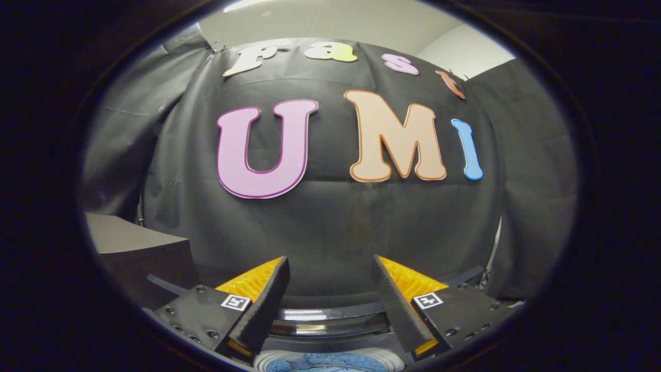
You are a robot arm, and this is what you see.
Prompt: Give me the depth of pixel 288,129.
Response: 398mm

Prompt: For this image, is pixel 406,112 less than 1000mm away from the camera? Write 1 for yes and 0 for no.
Response: 1

Prompt: need distance pixel 288,129 to pixel 281,150
Response: 69mm

Prompt: Distance from pixel 430,156 to pixel 403,259?
Response: 370mm

Prompt: From pixel 447,223, how far is pixel 406,112?
Response: 444mm

